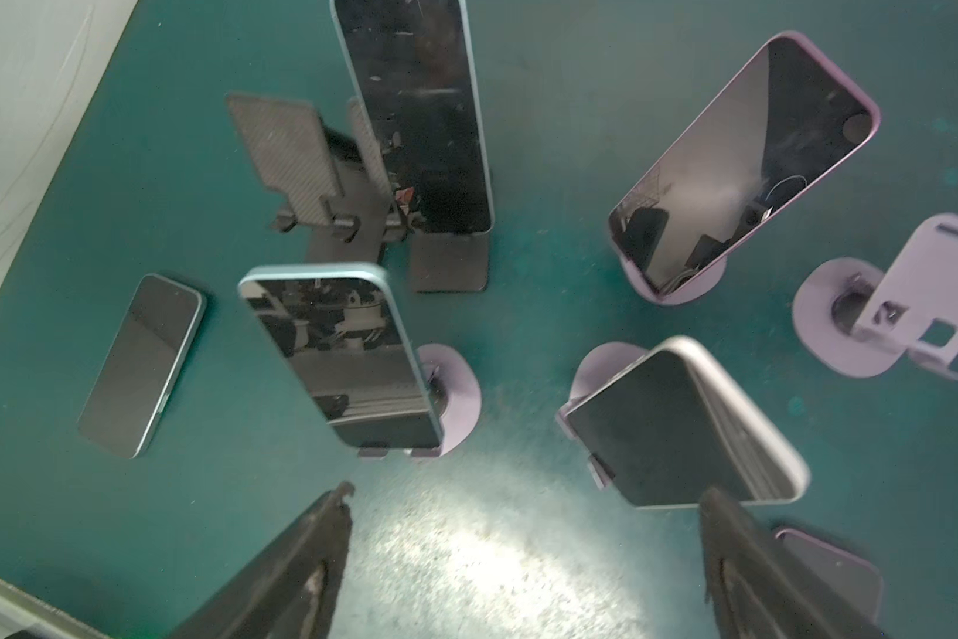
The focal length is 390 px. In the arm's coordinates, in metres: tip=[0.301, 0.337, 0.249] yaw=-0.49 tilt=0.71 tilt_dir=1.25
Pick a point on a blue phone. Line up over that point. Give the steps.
Blue phone: pixel (343, 355)
Going straight down, the gripper lands at: (560, 423)
Offset right in the picture ~ -0.108 m
Offset up in the picture ~ 0.042 m
Picture right, in the arm's axes = (cos(yaw), sin(yaw)) = (cos(-0.49), sin(-0.49)) = (0.882, -0.471)
Picture up, in the arm's axes = (-sin(yaw), cos(yaw)) = (0.471, 0.882)
Move = offset right * picture right + offset up * picture up = -0.108 * (0.882, -0.471) + 0.042 * (0.471, 0.882) = (-0.075, 0.088) m
New position = tip + move = (0.301, 0.337) + (-0.075, 0.088) = (0.226, 0.425) m
Distance to move = sqrt((-0.075)**2 + 0.088**2) = 0.116 m
Lined up before moving (within 0.02 m)? 0.116 >= 0.02, so no
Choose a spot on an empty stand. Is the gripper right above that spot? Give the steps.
Empty stand: pixel (916, 295)
Going straight down, the gripper lands at: (560, 423)
Offset right in the picture ~ 0.222 m
Offset up in the picture ~ 0.075 m
Picture right, in the arm's axes = (cos(yaw), sin(yaw)) = (cos(-0.49), sin(-0.49)) = (0.882, -0.471)
Picture up, in the arm's axes = (-sin(yaw), cos(yaw)) = (0.471, 0.882)
Move = offset right * picture right + offset up * picture up = 0.222 * (0.882, -0.471) + 0.075 * (0.471, 0.882) = (0.231, -0.038) m
New position = tip + move = (0.301, 0.337) + (0.231, -0.038) = (0.532, 0.299) m
Distance to move = sqrt(0.231**2 + (-0.038)**2) = 0.234 m
Lined up (within 0.02 m)? 0.234 >= 0.02, so no
